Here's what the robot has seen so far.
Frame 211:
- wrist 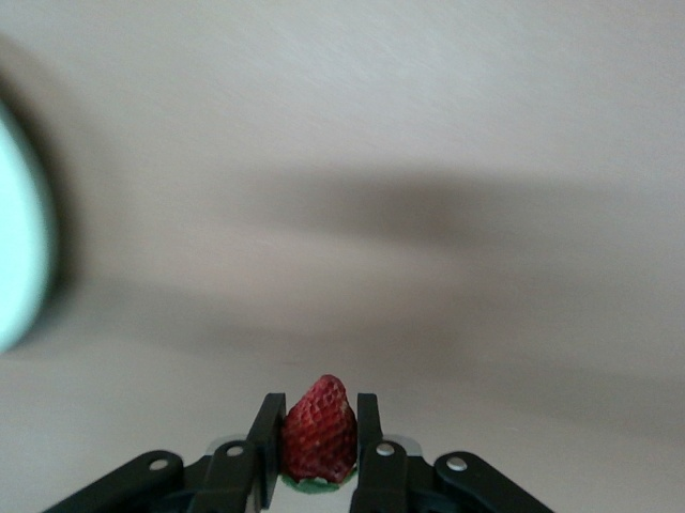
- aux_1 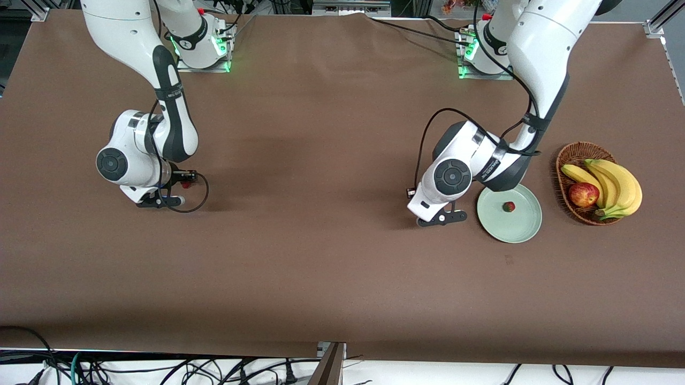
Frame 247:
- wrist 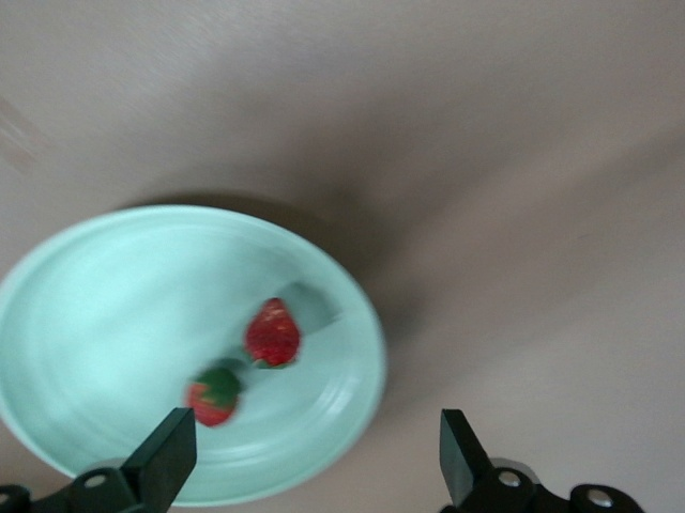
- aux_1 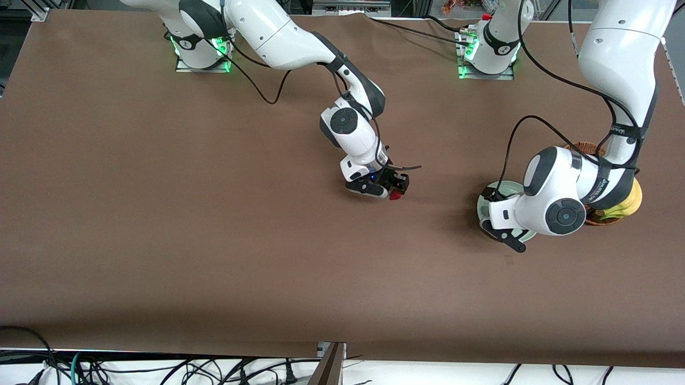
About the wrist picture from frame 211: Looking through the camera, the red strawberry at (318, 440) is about 5 in away.
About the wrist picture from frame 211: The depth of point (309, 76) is 7 in.
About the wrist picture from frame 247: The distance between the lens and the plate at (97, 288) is 8 in.
